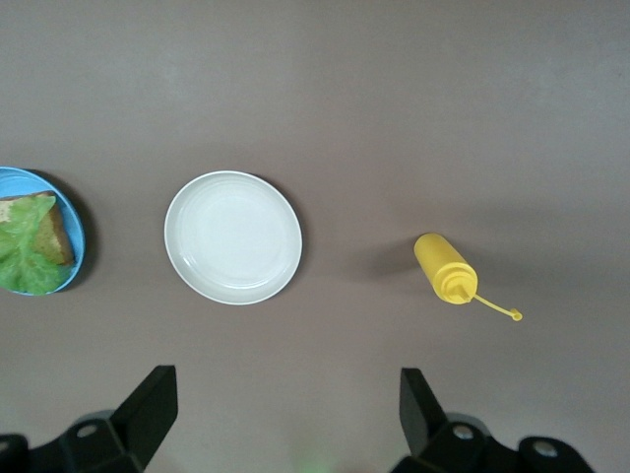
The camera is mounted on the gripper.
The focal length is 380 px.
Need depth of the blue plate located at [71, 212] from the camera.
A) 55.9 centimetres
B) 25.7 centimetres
A
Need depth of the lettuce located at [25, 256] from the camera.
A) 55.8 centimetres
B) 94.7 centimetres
A
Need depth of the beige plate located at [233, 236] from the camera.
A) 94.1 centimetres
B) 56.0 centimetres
B
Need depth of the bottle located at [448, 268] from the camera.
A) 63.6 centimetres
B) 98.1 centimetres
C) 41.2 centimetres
C
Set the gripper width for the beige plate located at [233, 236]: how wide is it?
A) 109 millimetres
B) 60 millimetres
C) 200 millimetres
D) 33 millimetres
C
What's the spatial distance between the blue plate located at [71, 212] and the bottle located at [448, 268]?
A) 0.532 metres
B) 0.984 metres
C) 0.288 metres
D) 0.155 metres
A
